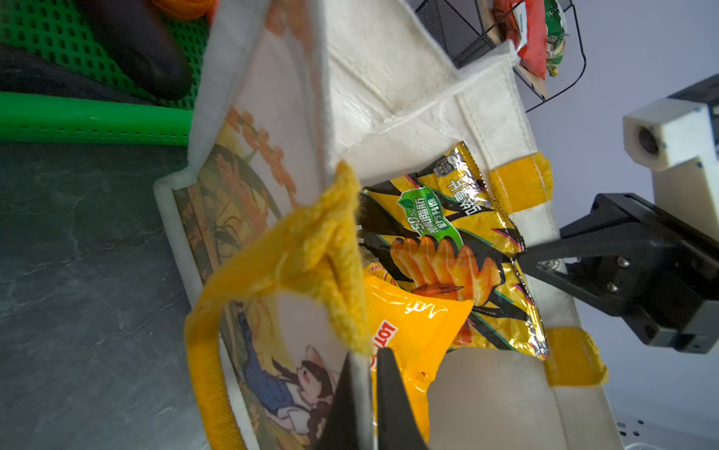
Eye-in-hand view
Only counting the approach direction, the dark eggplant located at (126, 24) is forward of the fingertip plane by 17.2 cm.
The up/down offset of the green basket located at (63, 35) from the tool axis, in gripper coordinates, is 12.1 cm up.
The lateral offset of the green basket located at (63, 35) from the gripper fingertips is 23.2 cm to the left.
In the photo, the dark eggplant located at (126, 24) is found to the left of the gripper.
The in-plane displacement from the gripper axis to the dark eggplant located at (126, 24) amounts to 17.6 cm to the left and 12.7 cm up.
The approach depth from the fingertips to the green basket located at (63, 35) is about 17.9 cm.
